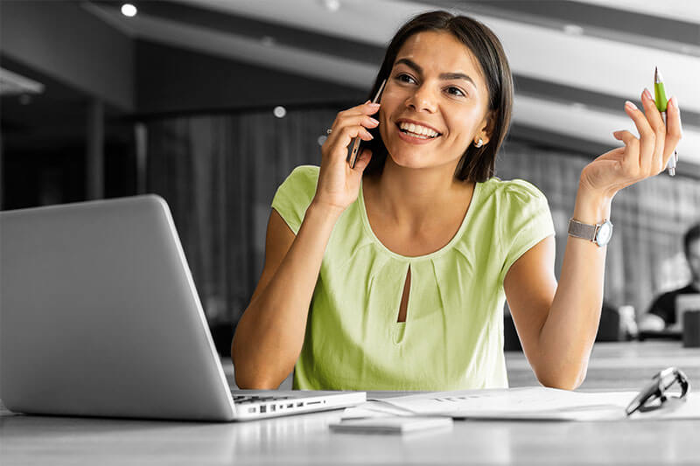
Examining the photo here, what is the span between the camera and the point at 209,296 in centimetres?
795

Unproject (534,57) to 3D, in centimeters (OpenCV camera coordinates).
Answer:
(139, -133, 612)

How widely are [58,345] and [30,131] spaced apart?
327 inches

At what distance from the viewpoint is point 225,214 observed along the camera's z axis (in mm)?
7945

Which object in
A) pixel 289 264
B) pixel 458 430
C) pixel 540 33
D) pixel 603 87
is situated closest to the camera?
pixel 458 430

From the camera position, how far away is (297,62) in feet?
24.2

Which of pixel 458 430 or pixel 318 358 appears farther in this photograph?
pixel 318 358

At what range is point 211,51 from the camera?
7629 millimetres

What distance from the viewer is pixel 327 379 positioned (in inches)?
54.9

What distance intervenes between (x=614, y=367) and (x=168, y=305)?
5.31ft

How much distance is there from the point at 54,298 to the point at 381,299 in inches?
28.6

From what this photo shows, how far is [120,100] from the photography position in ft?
24.5

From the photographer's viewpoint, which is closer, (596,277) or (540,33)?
(596,277)

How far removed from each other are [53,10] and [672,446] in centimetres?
651

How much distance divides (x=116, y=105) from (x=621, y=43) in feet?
14.8

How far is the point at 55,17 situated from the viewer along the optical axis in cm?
628

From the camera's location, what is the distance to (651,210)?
8852 millimetres

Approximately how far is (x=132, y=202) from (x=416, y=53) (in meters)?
0.88

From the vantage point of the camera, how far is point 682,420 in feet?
2.24

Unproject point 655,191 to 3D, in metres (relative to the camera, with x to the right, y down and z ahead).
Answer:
(3.35, -0.46, 8.88)

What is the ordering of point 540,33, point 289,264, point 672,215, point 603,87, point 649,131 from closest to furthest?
point 649,131
point 289,264
point 540,33
point 603,87
point 672,215

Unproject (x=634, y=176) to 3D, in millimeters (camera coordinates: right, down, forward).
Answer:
(387, -77, 1100)
